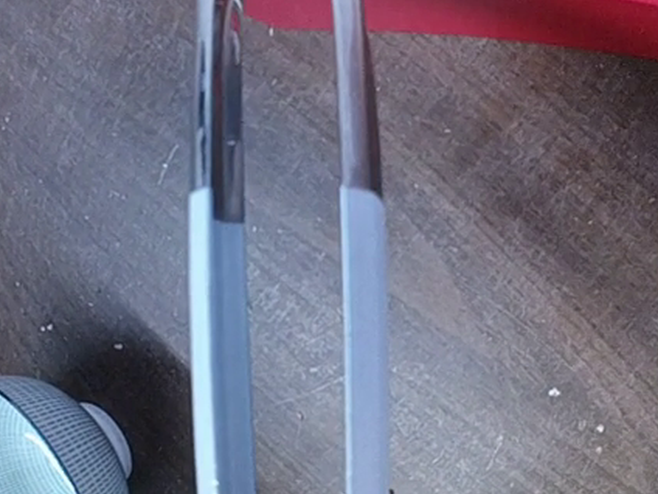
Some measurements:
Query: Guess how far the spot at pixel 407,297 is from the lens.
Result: 0.170 m
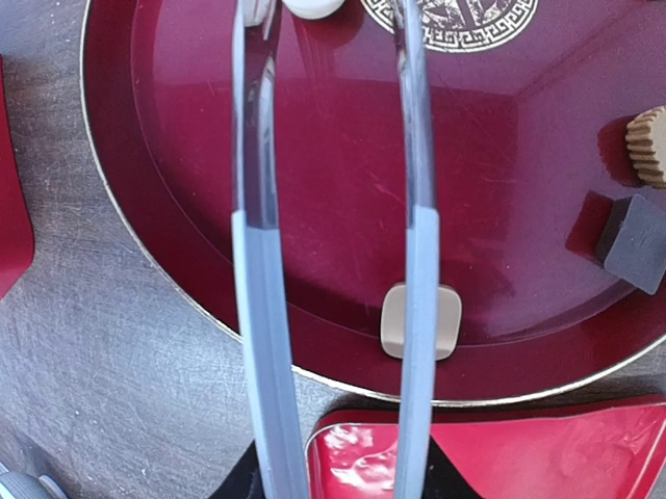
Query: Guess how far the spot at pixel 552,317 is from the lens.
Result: 0.112 m
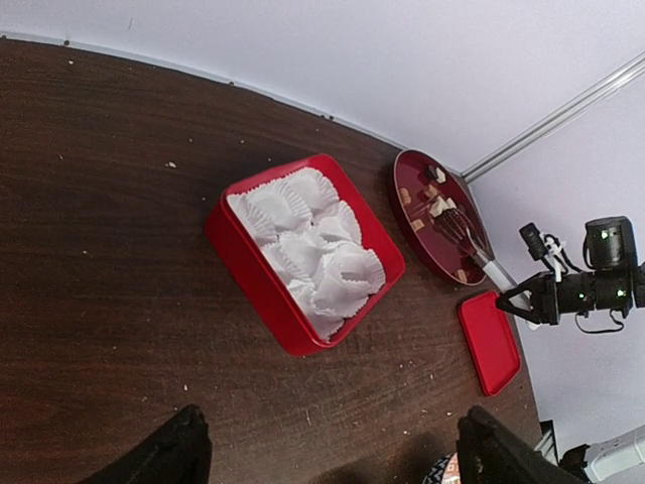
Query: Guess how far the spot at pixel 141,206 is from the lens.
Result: 0.304 m
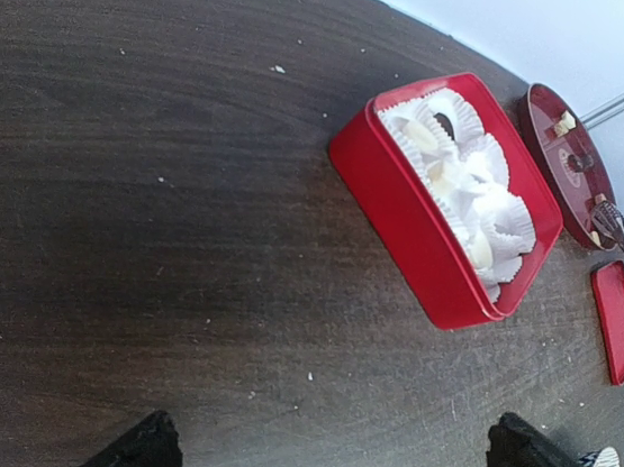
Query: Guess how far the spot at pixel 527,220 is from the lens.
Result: 0.353 m
